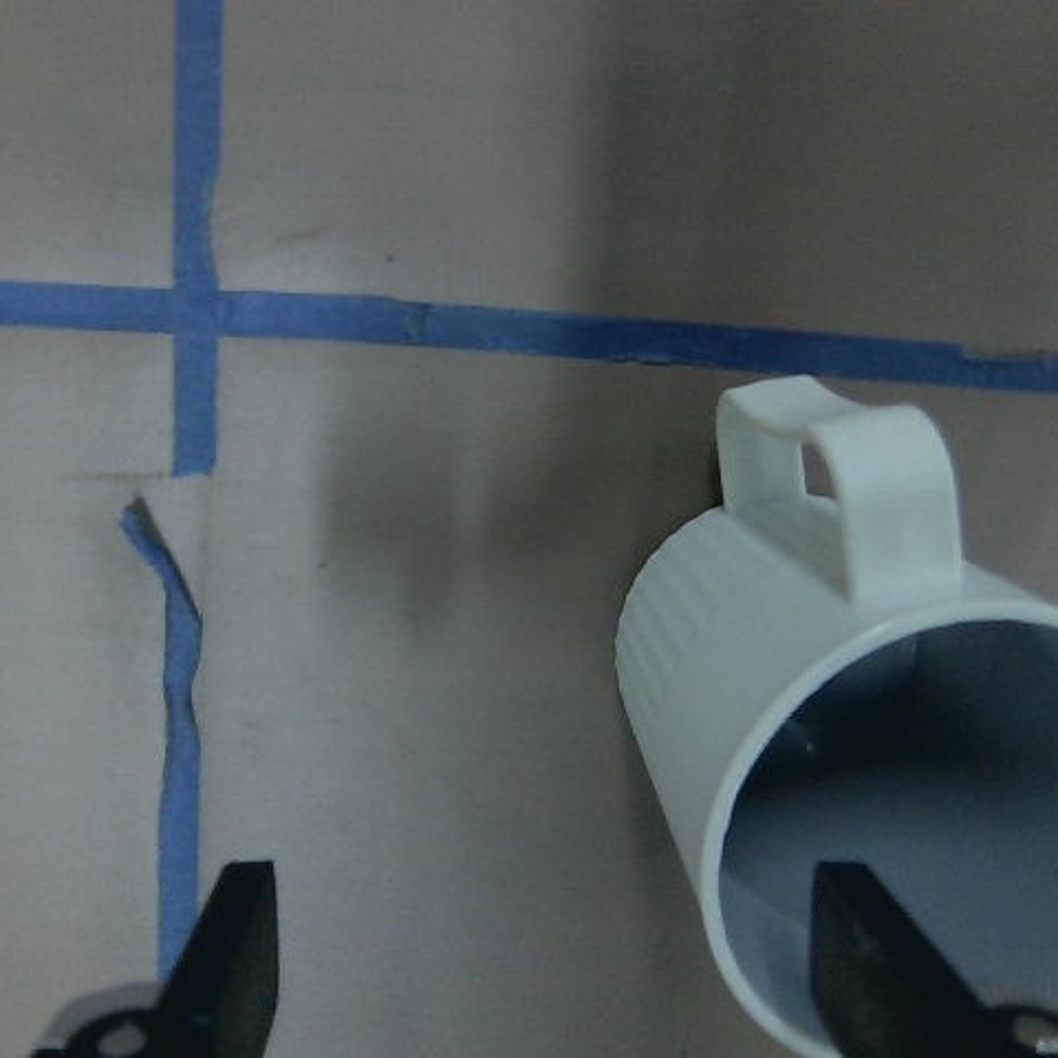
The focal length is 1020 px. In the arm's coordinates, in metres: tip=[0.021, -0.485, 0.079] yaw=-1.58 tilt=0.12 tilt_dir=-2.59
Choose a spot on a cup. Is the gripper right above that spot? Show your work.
Cup: at (882, 743)
Where the gripper would land: (487, 686)
Gap right in the picture ~ 0.097 m
Gap up in the picture ~ -0.017 m
Picture right, in the arm's axes = (cos(yaw), sin(yaw)) = (cos(-1.58), sin(-1.58)) = (-0.009, -1.000)
Picture up, in the arm's axes = (-sin(yaw), cos(yaw)) = (1.000, -0.009)
Move = gap right * picture right + gap up * picture up = 0.097 * (-0.009, -1.000) + (-0.017) * (1.000, -0.009) = (-0.018, -0.097) m
New position = tip + move = (0.021, -0.485) + (-0.018, -0.097) = (0.003, -0.582) m
Distance to move = sqrt((-0.018)**2 + (-0.097)**2) = 0.099 m
Lined up (within 0.02 m)? 0.099 >= 0.02, so no
